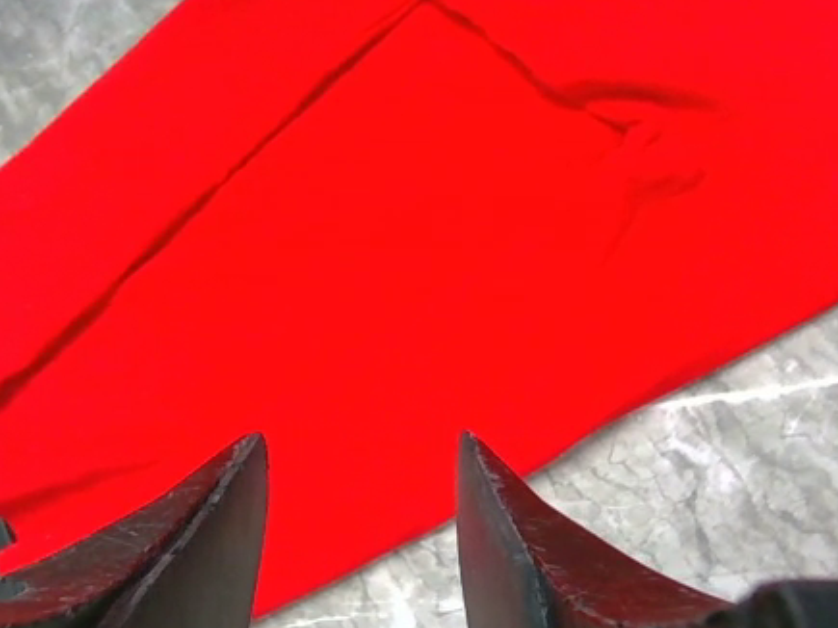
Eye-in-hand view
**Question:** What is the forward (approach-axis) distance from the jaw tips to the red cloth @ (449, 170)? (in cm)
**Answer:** 19 cm ahead.

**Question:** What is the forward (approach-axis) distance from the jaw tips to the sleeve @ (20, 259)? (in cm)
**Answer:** 22 cm ahead.

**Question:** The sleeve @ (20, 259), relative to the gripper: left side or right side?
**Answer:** My answer: left.

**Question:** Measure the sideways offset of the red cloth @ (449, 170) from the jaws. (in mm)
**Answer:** From here, 32 mm right.

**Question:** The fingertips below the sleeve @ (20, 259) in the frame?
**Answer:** Yes.

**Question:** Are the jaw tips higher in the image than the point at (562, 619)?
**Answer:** Yes.

